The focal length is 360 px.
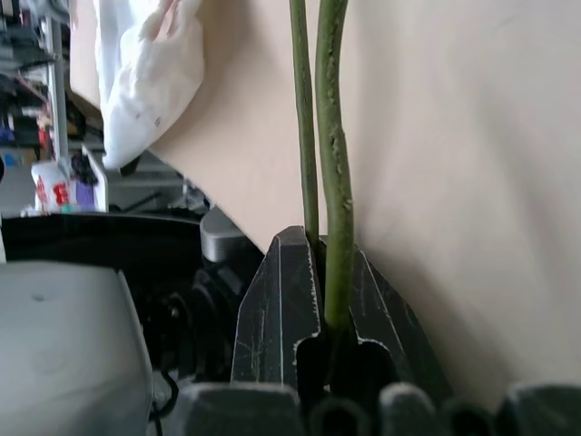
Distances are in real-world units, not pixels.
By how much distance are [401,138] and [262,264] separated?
0.176 ft

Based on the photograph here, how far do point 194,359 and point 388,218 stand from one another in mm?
307

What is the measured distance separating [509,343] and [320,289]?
4.9 cm

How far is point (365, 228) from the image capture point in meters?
0.11

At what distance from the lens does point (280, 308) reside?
0.06m

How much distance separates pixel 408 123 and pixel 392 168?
13 millimetres

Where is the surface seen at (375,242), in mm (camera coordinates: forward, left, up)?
(106, -26, -8)

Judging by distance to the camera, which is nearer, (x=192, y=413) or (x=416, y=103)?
(x=192, y=413)

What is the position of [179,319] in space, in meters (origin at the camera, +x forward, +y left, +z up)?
(0.361, 0.110, -0.106)

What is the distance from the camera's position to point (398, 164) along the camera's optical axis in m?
0.10

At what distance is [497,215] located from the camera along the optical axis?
0.08 m

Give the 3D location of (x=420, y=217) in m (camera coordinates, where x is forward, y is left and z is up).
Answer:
(0.094, -0.035, -0.001)

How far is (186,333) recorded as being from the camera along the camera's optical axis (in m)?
0.35

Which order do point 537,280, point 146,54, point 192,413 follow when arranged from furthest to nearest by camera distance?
point 146,54 > point 537,280 > point 192,413

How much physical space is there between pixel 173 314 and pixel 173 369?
0.172 ft

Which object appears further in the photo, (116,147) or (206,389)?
(116,147)

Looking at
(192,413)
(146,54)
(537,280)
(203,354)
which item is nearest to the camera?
(192,413)

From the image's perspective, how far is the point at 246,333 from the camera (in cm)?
6.1

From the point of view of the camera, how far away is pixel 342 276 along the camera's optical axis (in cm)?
6.1

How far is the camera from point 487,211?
82 millimetres

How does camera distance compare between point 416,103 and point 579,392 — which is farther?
point 416,103

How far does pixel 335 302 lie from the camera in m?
0.06
